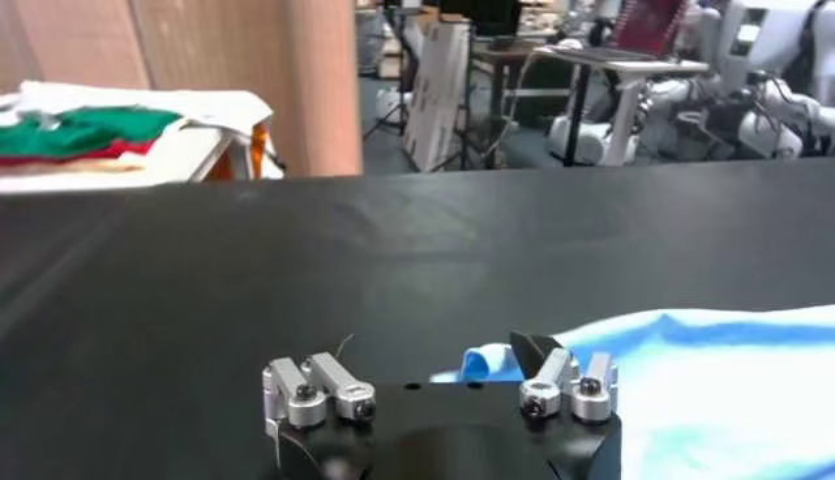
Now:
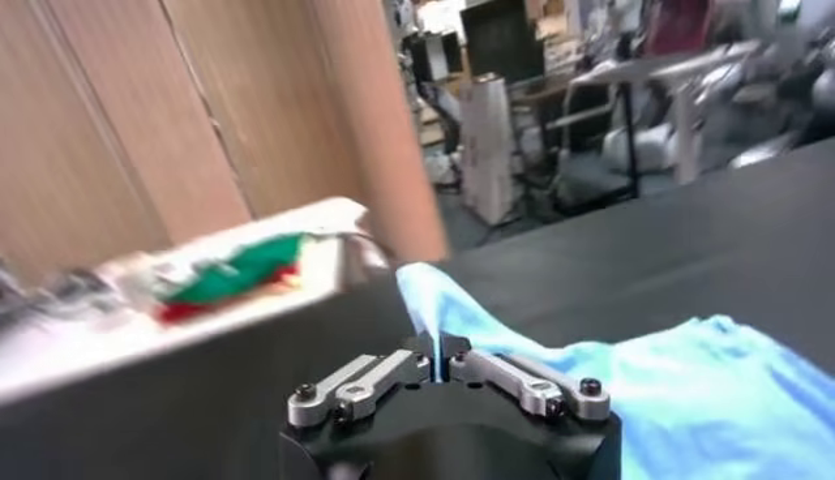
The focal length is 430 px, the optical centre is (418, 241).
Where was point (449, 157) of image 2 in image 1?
[401, 95]
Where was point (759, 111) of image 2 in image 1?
[695, 134]
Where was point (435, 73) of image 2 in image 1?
[406, 1]
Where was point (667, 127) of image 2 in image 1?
[609, 124]
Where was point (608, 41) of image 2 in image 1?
[584, 22]
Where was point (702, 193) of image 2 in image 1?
[596, 178]
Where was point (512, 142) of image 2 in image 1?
[462, 95]
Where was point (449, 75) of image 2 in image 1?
[421, 7]
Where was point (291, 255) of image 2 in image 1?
[148, 132]
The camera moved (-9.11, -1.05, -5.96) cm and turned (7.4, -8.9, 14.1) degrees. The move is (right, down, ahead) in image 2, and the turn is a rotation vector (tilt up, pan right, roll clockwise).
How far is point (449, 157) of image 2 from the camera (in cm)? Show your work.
Match in image 1: (401, 95)
Lens distortion: small
Without the rotation = (401, 95) rotated by (-7.4, 8.9, -14.1) degrees = (440, 154)
Disparity in x = 440 - 449 = -9 px, too small to triangulate
Depth by eye ≈ 365.6 cm
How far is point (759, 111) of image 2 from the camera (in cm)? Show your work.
Match in image 1: (695, 134)
Lens distortion: small
Without the rotation = (695, 134) rotated by (-7.4, 8.9, -14.1) degrees = (755, 105)
Disparity in y = 105 - 111 = -6 px, too small to triangulate
Depth by eye ≈ 273.3 cm
